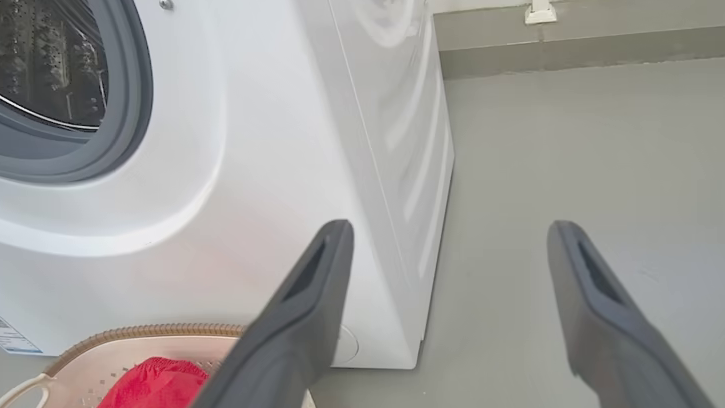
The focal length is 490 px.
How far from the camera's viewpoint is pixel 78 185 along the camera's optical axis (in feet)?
1.58

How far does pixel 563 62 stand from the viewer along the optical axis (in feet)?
3.17

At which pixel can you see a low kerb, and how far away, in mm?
(694,26), 855 mm

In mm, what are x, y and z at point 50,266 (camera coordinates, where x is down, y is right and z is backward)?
(62, -312, -542)

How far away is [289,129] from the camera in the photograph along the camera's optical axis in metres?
0.35

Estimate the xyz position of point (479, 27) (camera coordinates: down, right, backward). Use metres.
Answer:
(-0.397, 0.263, -1.044)

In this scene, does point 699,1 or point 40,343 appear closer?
point 40,343

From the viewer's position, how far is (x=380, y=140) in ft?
1.43

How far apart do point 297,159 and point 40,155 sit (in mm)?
268

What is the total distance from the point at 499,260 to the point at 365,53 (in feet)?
1.19

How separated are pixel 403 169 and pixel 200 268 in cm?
21.4

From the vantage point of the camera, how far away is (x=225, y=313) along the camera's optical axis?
523 mm

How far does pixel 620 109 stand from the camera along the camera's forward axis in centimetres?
83.5

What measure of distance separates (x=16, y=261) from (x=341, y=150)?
401 mm

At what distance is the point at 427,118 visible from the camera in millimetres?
608

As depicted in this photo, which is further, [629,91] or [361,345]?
[629,91]

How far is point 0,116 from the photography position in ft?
1.70
